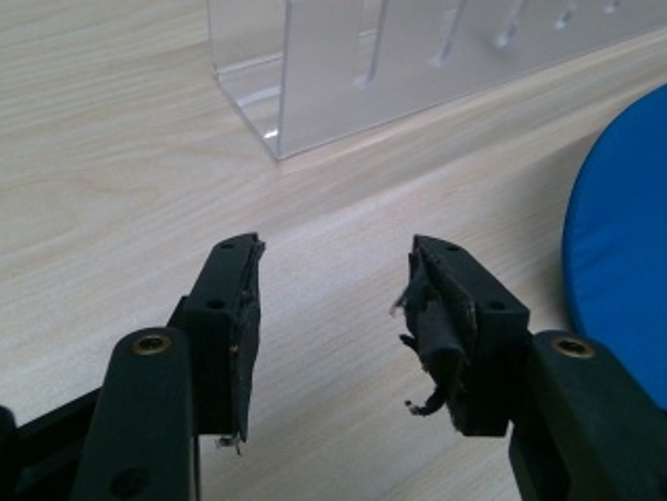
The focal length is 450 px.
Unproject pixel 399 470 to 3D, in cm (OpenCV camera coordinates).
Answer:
(1.8, 6.3, 13.1)

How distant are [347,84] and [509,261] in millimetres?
93

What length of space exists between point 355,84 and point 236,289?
0.406 feet

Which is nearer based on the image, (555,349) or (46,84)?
(555,349)

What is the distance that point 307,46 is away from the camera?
15.0 cm

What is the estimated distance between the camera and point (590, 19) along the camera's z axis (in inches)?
9.57

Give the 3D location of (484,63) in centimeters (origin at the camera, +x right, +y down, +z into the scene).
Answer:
(7.1, -8.8, 22.0)

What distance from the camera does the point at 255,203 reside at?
177mm

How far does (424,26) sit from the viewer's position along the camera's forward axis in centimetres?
17.5

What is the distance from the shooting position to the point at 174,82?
0.693ft

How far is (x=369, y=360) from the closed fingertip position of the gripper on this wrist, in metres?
0.046

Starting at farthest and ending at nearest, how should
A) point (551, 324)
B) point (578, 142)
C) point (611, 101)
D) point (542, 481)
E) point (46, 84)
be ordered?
point (611, 101), point (578, 142), point (46, 84), point (551, 324), point (542, 481)

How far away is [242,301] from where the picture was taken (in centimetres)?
8.4

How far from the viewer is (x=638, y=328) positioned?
160 millimetres

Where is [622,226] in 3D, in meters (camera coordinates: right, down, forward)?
(0.104, -0.009, 0.172)

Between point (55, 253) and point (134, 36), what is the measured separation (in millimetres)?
135

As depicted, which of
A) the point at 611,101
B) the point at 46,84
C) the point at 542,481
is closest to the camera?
the point at 542,481

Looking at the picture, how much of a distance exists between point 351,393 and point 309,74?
11.0 cm

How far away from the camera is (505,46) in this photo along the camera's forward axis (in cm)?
21.8

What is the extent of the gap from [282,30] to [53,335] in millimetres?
170

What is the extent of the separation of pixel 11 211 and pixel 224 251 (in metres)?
0.116

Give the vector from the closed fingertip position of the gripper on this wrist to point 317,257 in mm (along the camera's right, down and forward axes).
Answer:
(-7, -5, 53)

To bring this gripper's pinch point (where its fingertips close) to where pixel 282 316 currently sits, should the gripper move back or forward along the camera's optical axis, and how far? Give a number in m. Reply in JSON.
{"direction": "forward", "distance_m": 0.038}

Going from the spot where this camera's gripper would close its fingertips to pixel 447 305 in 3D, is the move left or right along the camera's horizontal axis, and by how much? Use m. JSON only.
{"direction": "right", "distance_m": 0.021}

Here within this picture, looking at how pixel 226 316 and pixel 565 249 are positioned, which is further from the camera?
pixel 565 249

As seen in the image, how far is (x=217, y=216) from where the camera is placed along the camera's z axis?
171 millimetres

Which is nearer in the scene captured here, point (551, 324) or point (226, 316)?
point (226, 316)
